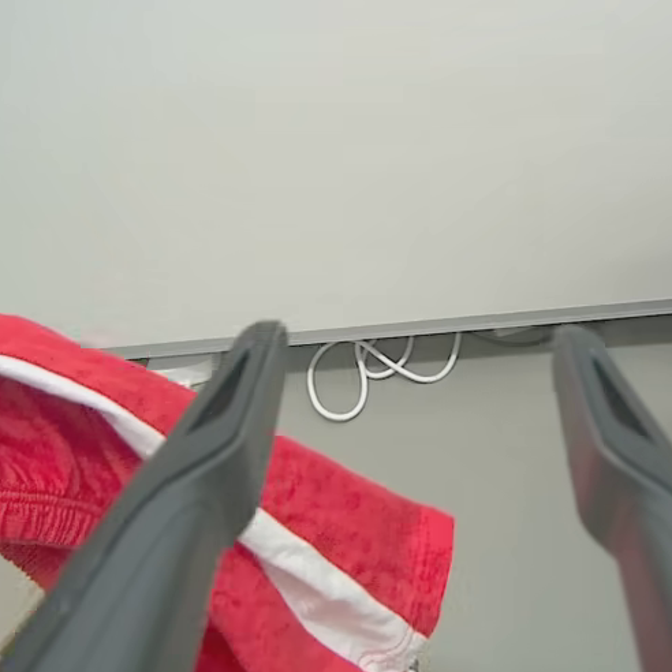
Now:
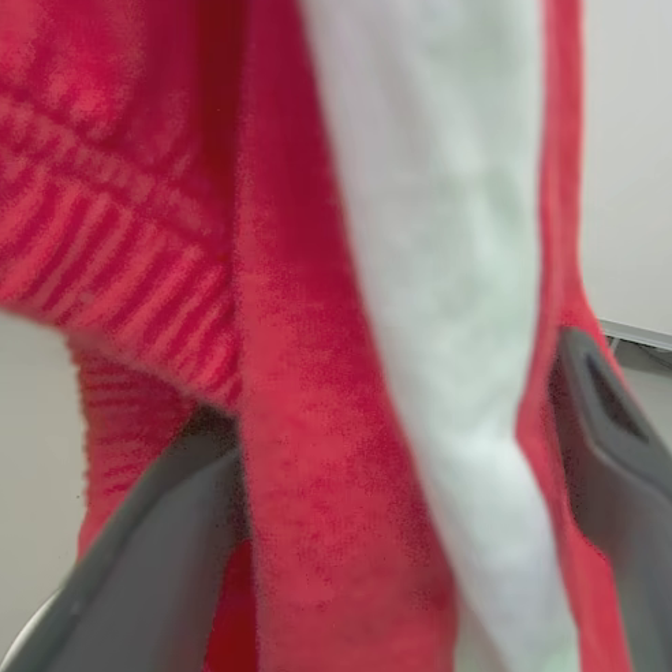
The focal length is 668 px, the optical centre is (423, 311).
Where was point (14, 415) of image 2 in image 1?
out of view
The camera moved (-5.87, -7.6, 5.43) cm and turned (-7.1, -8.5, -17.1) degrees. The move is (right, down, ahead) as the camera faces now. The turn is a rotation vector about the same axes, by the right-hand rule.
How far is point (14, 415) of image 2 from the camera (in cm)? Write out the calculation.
Same point in image 1: out of view, so can't triangulate
Estimated depth ≈ 74.3 cm
